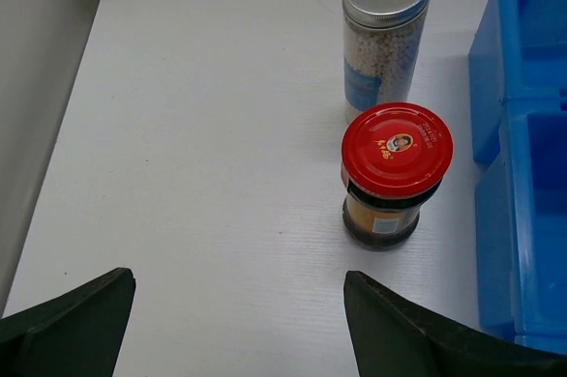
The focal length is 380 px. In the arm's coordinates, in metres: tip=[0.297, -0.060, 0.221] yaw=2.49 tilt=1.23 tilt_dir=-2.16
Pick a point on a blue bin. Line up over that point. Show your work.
Blue bin: at (519, 50)
Going straight down, the gripper lands at: (289, 331)
Error right in the image ≈ 0.176 m
Error up in the image ≈ 0.175 m
Image right, in the arm's axes = (cos(yaw), sin(yaw)) = (cos(2.49), sin(2.49)) = (-0.795, 0.606)
Image up, in the arm's axes = (-sin(yaw), cos(yaw)) = (-0.606, -0.795)
Move = error right · image right + error up · image up = 0.176 · (-0.795, 0.606) + 0.175 · (-0.606, -0.795) = (-0.246, -0.032) m
Target = tip + move = (0.297, -0.060) + (-0.246, -0.032) = (0.051, -0.092) m
Distance to move = √((-0.246)² + (-0.032)²) = 0.248 m
Lined up already (within 0.02 m)? 0.248 ≥ 0.02, so no
